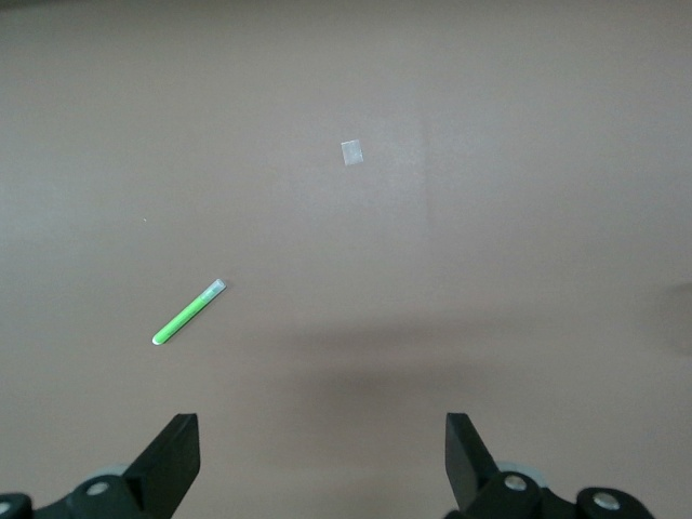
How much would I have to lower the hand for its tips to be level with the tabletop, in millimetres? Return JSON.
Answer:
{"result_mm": 398}
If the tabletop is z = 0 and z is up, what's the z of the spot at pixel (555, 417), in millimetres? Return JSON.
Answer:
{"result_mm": 0}
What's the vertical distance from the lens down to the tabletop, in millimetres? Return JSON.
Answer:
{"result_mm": 554}
